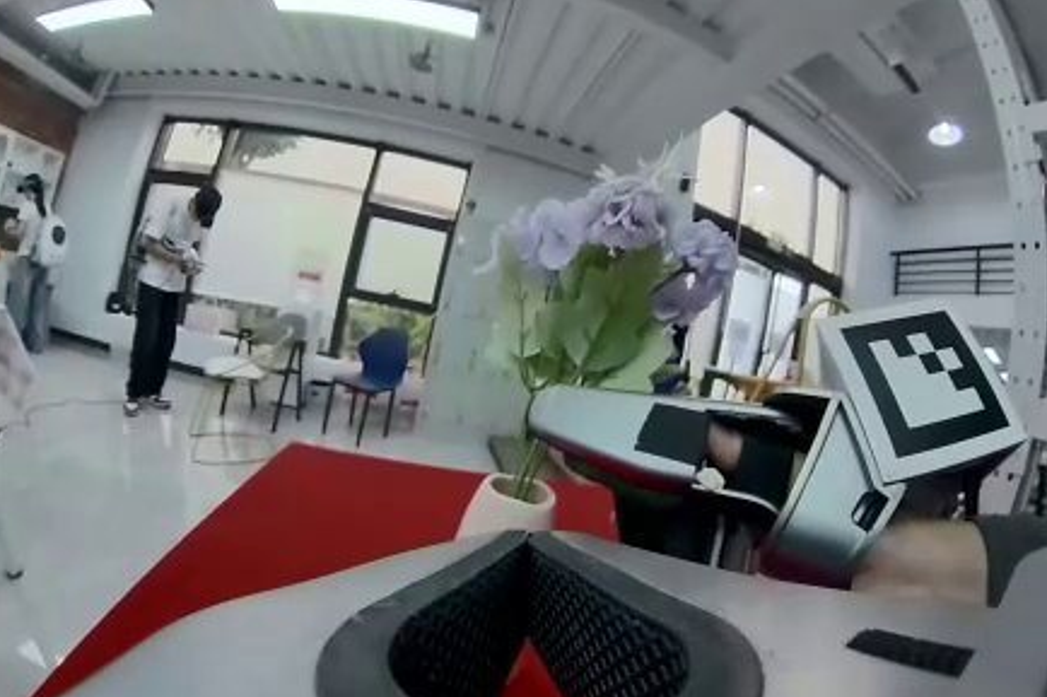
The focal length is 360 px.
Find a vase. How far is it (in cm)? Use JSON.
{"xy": [512, 502], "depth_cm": 16.3}
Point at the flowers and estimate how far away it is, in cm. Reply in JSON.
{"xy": [609, 235], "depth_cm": 15.0}
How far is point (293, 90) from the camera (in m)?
2.650
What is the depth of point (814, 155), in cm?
431.4
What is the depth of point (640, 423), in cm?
14.2
